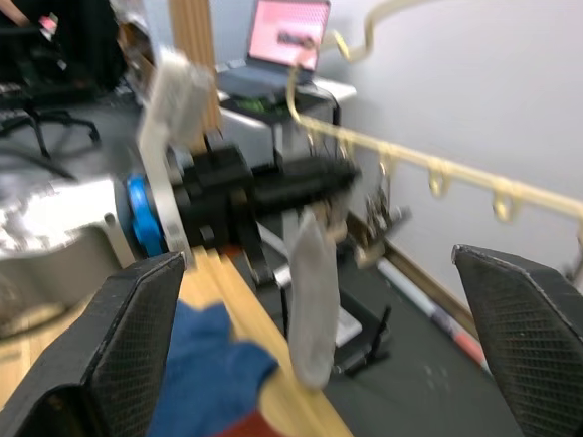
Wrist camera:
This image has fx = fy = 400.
**the depth at the spot at pixel (306,195)? No need to be exact.**
Its depth is about 9 inches.

**The spot at pixel (506,381) is how far from the camera? No need to be exact.**
The depth is 3 inches.

**Depth estimate for the spot at pixel (204,203), please. No need to be exact.**
The spot at pixel (204,203) sits about 8 inches away.

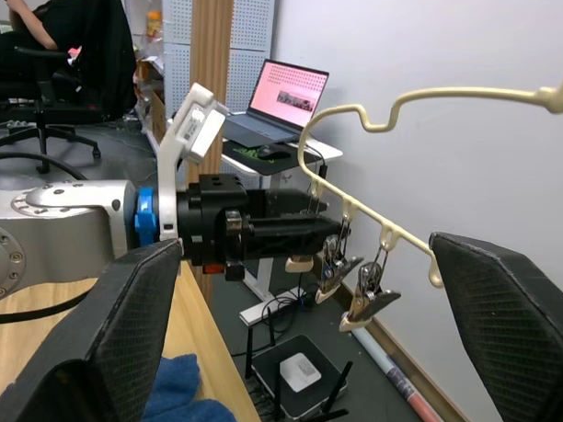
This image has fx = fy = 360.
**the depth at the spot at pixel (258,161)? No need to be exact.**
Its depth is about 41 inches.

**The spot at pixel (513,307) is how far from the camera? No need to be exact.**
The depth is 3 inches.

**Depth estimate for the spot at pixel (543,298), please. No need to be exact.**
The spot at pixel (543,298) sits about 3 inches away.

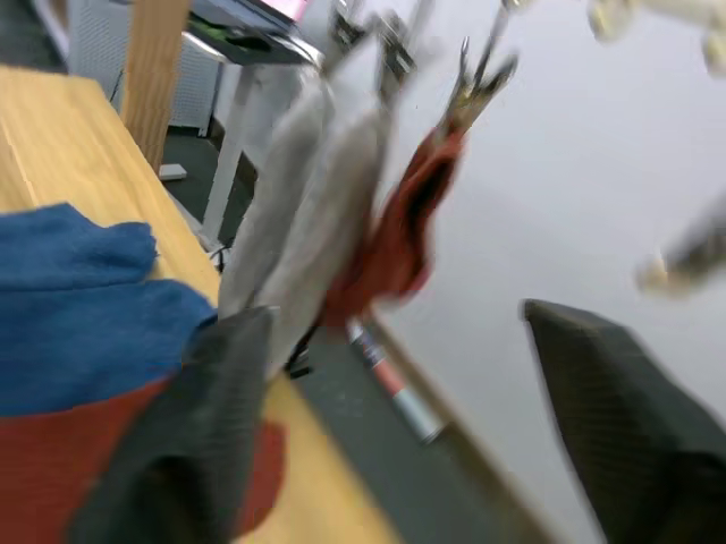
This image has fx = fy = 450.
**the depth at the spot at pixel (104,197)? No need to be exact.**
Its depth is about 15 inches.

**The spot at pixel (300,487) is how far from the camera? No need to be exact.**
The depth is 10 inches.

**Depth estimate for the spot at pixel (182,232), please. No need to be exact.**
The spot at pixel (182,232) sits about 15 inches away.

